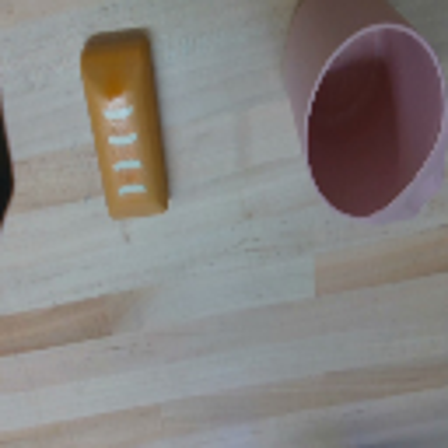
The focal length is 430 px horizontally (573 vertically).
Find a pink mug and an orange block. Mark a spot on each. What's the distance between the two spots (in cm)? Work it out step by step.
Pink mug: at (369, 120), depth ≈ 31.3 cm
Orange block: at (127, 124), depth ≈ 30.2 cm
Gap across the image ≈ 17.2 cm
Depth gap = 31.3 - 30.2 = 1.1 cm
Straight-line distance = sqrt(gap across the image^2 + depth gap^2) = sqrt(17.2^2 + 1.1^2) = 17.2 cm
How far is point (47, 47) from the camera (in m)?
0.306
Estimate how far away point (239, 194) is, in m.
0.356
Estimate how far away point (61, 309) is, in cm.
39.7
